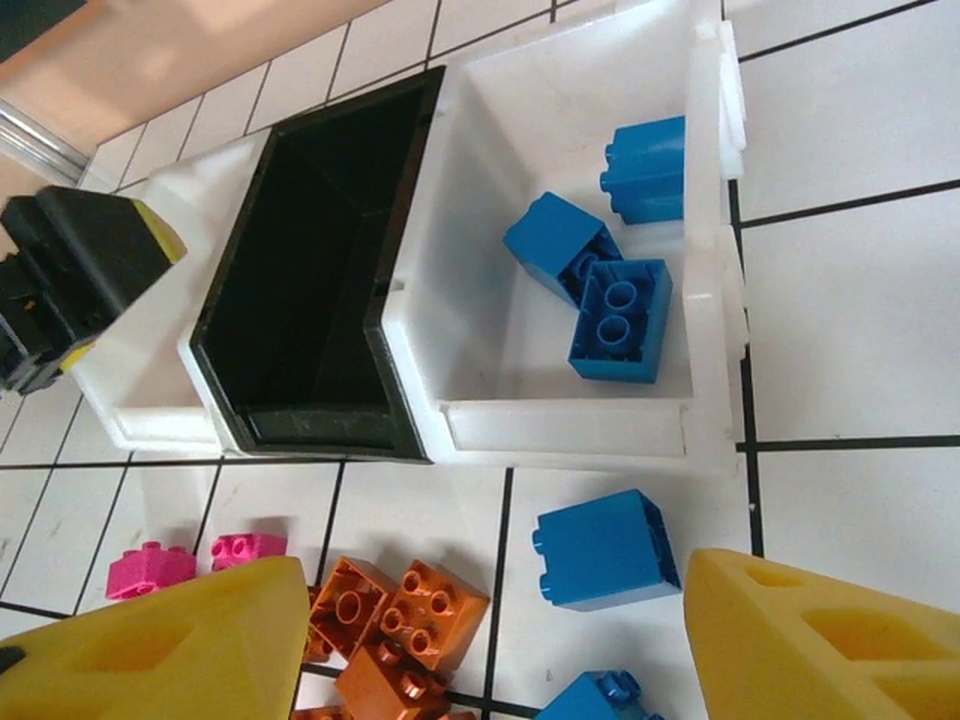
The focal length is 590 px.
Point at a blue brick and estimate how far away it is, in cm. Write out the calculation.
Position in the image: (603, 548)
Endpoints: (545, 568), (668, 537)
Apparent span = √((668 - 545)² + (568 - 537)²) = 127 px
Physical span ≈ 4.6 cm
Depth = focal length × physical span / apparent span = 590 × 4.6 / 127 = 21.4 cm
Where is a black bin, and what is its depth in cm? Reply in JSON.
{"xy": [308, 287], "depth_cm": 34.1}
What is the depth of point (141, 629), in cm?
7.0
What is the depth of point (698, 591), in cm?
8.7
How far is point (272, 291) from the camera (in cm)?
31.7
